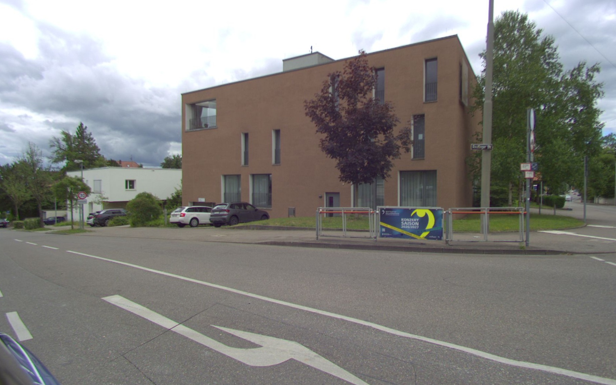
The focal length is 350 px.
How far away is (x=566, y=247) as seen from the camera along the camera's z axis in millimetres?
9420

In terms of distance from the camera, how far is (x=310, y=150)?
2418 cm

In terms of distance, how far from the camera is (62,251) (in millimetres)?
13041

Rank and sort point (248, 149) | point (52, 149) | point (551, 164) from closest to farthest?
point (551, 164) → point (248, 149) → point (52, 149)

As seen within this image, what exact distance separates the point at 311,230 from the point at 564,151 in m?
13.4

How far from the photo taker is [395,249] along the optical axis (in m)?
9.94

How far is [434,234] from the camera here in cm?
1005

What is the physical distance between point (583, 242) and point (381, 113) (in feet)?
28.1

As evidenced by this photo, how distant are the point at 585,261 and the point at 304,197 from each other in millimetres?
17917

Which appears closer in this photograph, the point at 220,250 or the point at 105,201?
the point at 220,250

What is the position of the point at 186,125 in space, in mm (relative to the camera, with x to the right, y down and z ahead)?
(-10970, -5847, 31182)

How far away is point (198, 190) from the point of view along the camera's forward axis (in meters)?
30.3

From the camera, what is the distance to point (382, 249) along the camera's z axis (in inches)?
398

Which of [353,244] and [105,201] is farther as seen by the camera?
[105,201]

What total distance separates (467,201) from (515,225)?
29.8 ft

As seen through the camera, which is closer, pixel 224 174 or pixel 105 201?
pixel 224 174

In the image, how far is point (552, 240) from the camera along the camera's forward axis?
10649 millimetres

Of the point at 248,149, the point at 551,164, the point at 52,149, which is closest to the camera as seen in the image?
the point at 551,164

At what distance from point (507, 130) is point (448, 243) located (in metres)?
15.4

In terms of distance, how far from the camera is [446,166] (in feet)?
63.9

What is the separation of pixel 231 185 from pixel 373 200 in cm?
1270

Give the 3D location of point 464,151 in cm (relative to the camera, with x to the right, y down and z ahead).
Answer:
(979, -251, 2180)

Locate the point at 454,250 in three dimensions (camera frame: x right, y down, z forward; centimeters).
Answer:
(394, 152, 940)
